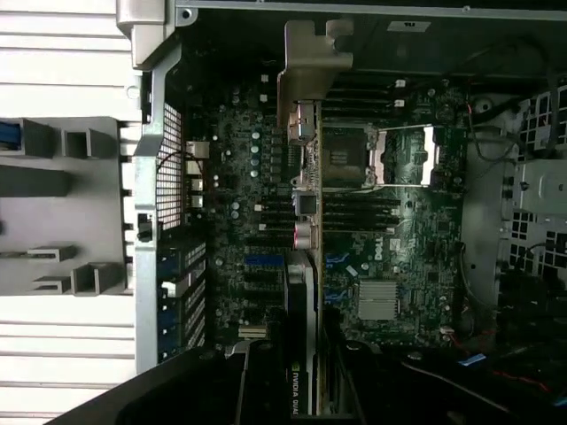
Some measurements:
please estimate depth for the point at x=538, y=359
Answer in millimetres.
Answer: Approximately 327 mm
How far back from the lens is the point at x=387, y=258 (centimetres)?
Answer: Approximately 39.8 cm
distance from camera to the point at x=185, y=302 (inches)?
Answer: Approximately 12.1 in
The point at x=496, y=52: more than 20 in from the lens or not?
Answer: No
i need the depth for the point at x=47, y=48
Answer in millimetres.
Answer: Approximately 399 mm
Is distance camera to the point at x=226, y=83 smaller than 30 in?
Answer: Yes
